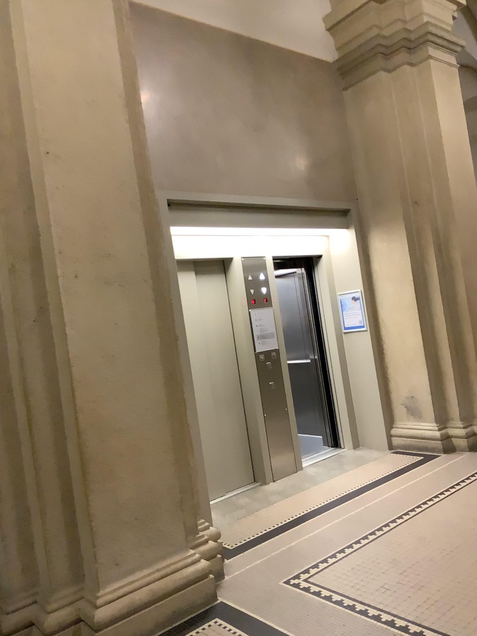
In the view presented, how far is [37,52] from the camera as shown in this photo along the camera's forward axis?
2789 mm

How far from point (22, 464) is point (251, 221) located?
9.66 feet

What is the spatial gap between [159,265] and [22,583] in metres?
1.92

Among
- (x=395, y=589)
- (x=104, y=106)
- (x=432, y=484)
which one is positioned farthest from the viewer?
(x=432, y=484)

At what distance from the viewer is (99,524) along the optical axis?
276 centimetres

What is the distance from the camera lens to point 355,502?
4.18 meters

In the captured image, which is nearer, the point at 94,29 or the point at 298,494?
the point at 94,29

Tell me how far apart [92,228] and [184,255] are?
1723 millimetres

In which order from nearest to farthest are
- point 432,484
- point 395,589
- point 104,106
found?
1. point 395,589
2. point 104,106
3. point 432,484

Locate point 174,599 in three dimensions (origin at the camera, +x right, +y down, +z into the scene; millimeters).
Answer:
(-341, 1547, 2838)

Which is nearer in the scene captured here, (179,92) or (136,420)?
(136,420)

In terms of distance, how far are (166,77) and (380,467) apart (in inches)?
156

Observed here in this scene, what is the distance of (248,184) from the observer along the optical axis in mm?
4844

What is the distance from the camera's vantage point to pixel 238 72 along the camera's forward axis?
494 cm

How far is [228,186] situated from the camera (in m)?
4.69

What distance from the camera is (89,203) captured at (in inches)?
114

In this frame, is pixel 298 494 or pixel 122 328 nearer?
pixel 122 328

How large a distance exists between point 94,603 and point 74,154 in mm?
2340

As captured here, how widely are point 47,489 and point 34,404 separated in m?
0.44

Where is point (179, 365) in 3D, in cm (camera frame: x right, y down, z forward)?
(-38, 35, 344)

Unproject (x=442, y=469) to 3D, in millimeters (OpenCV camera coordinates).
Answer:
(1808, 1398, 4656)

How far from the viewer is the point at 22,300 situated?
2.85 meters

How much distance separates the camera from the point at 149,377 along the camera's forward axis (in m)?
3.01
